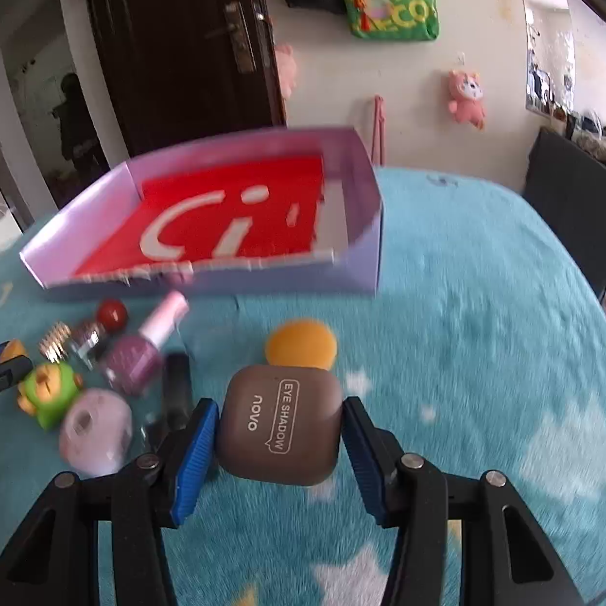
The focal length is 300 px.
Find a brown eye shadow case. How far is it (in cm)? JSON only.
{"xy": [281, 416], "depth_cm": 10.7}
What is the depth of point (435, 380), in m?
0.145
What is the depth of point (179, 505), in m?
0.064
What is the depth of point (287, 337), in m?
0.160
